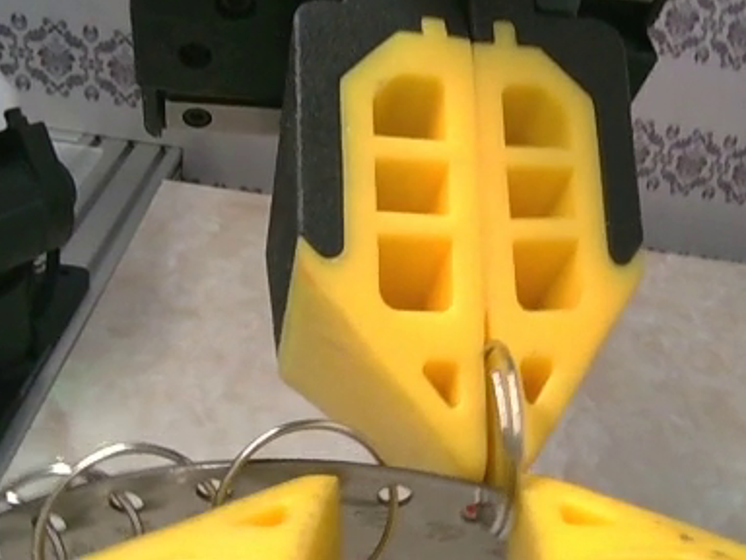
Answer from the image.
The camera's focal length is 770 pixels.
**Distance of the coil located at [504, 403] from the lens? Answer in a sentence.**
In this image, the depth of the coil located at [504, 403] is roughly 0.098 m.

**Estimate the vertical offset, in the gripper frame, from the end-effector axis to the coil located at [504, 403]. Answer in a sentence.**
In the end effector frame, the vertical misalignment between the approach axis and the coil located at [504, 403] is 0.009 m up.

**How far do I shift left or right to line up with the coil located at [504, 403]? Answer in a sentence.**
In the left-right direction, the coil located at [504, 403] is displaced from the claw by 0.010 m right.

